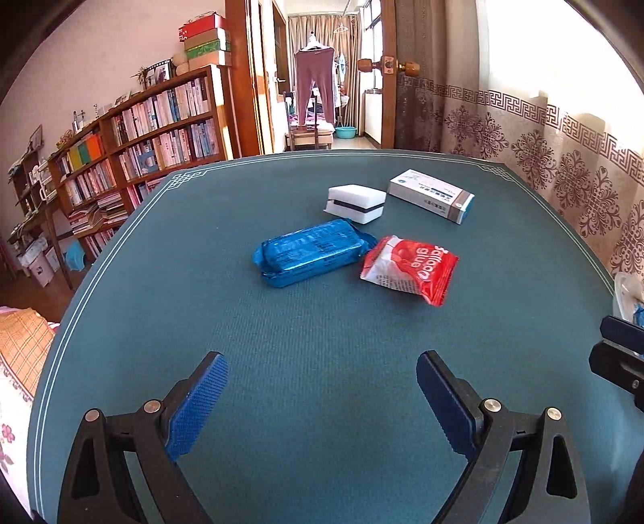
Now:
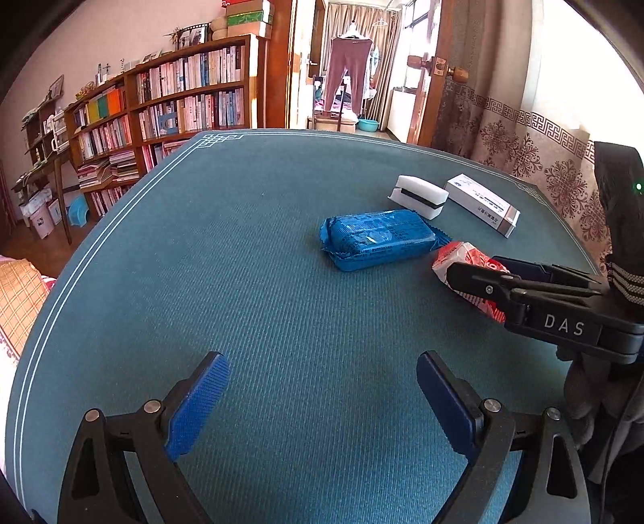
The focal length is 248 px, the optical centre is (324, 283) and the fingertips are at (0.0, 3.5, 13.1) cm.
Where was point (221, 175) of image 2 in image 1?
[185, 214]
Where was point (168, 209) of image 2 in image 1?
[145, 250]
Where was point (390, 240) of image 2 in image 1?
[313, 254]
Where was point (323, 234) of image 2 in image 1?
[257, 257]
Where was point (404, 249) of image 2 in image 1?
[328, 260]
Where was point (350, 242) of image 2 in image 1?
[276, 262]
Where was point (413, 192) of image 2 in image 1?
[344, 201]
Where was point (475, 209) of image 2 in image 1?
[422, 202]
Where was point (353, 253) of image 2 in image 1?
[277, 272]
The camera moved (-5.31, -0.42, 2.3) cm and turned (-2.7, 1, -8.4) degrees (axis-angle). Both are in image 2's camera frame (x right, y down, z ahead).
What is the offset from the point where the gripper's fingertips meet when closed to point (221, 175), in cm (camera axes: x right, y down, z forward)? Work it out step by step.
In image 1: (185, 214)
Lens distortion: too large to triangulate
Depth ≈ 26.3 cm
Right of the camera ≈ -12.5 cm
Down from the camera ≈ -13.2 cm
Offset = (right, down, depth) − fingertips = (-12.5, -13.2, 26.3) − (0.0, 3.5, 13.1) = (-12.5, -16.7, 13.2) cm
Between the fingers? no
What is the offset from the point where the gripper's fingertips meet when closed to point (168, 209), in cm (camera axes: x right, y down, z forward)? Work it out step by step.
In image 1: (145, 250)
Lens distortion: too large to triangulate
Depth ≈ 21.5 cm
Right of the camera ≈ -16.3 cm
Down from the camera ≈ -7.7 cm
Offset = (right, down, depth) − fingertips = (-16.3, -7.7, 21.5) − (0.0, 3.5, 13.1) = (-16.3, -11.2, 8.4) cm
Between the fingers? no
